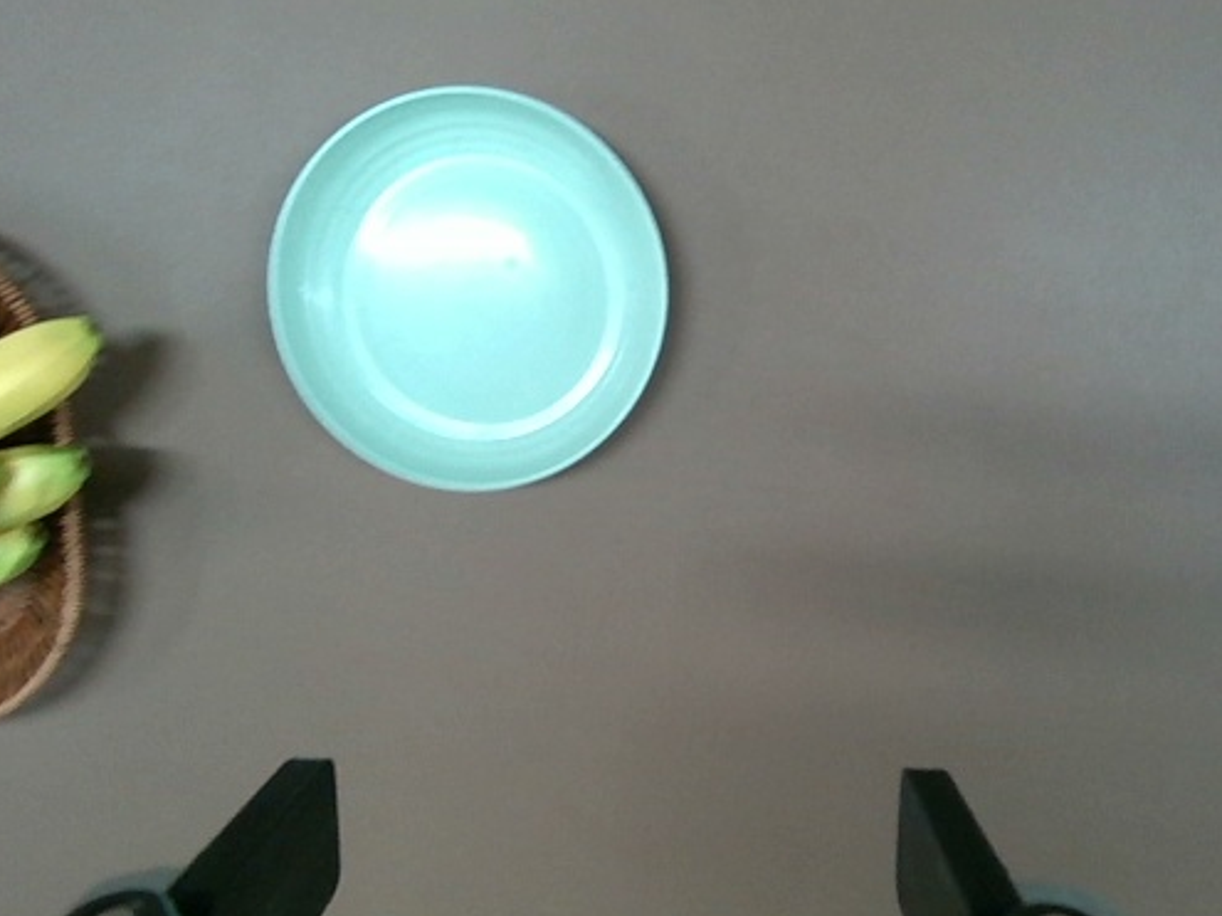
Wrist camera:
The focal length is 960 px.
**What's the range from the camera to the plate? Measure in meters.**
0.495 m

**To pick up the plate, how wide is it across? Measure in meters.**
0.197 m

